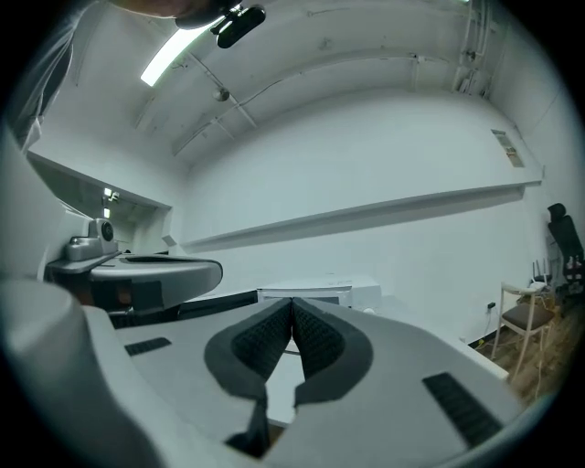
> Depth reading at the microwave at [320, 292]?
0.39 metres.
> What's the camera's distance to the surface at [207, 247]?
1.72 metres.
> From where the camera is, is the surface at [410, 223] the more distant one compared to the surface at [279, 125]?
No.
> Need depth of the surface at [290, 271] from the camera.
1.18 metres.
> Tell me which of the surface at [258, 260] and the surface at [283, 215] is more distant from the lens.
The surface at [258, 260].
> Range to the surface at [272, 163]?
1.32 metres.
